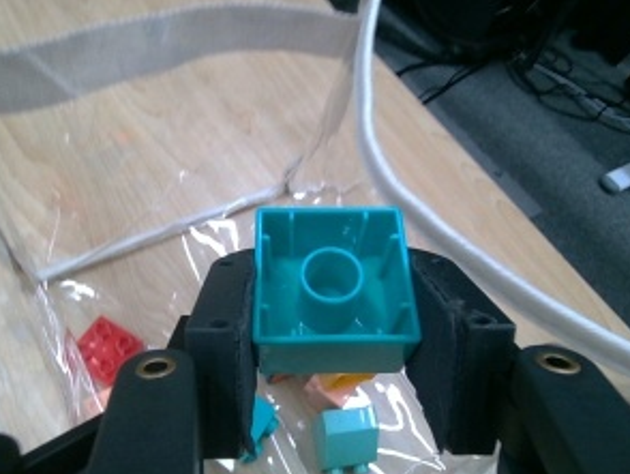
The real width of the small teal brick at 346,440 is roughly 1.4 inches.
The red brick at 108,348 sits 10.7 inches from the camera.
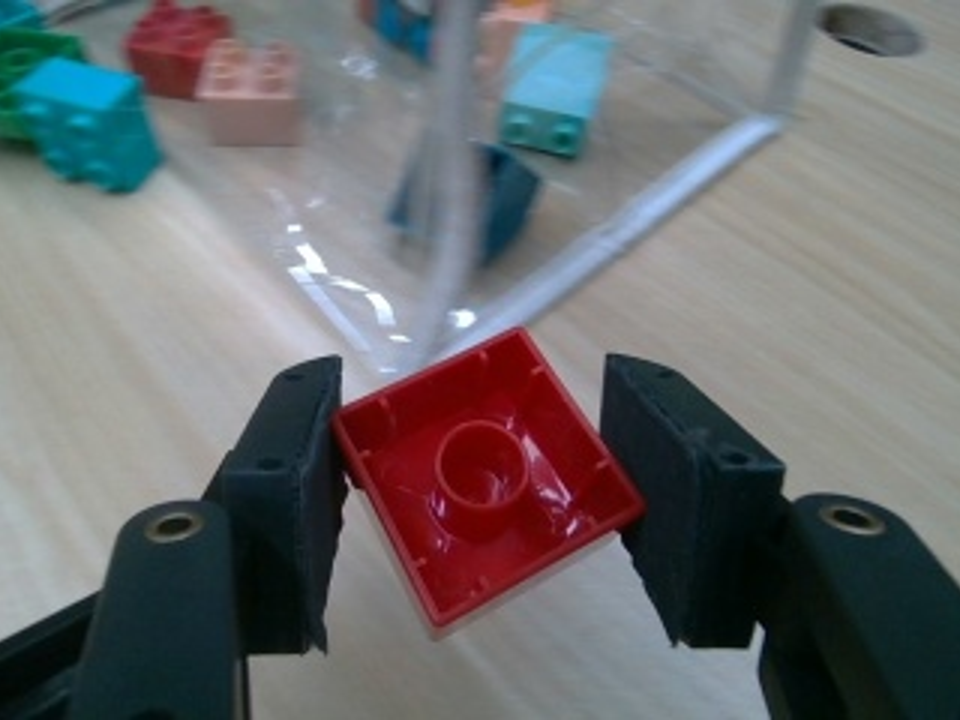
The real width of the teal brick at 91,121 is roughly 1.4 inches.
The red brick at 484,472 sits 3.7 inches from the camera.
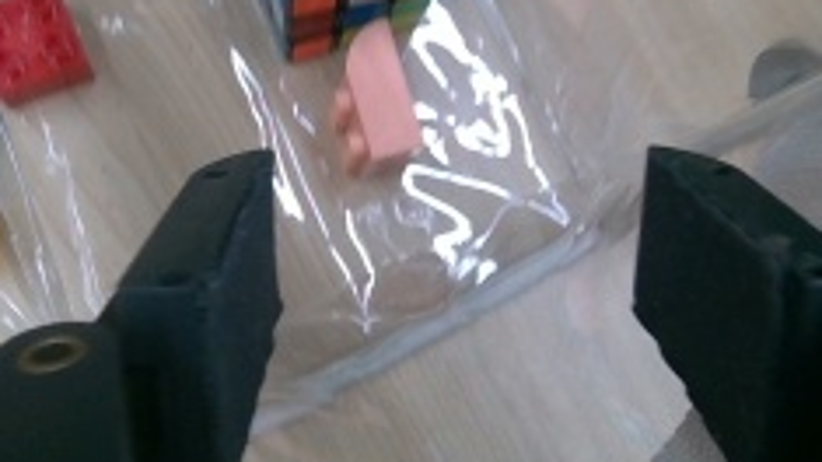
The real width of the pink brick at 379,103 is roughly 1.0 inches.
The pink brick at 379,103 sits 10.1 inches from the camera.
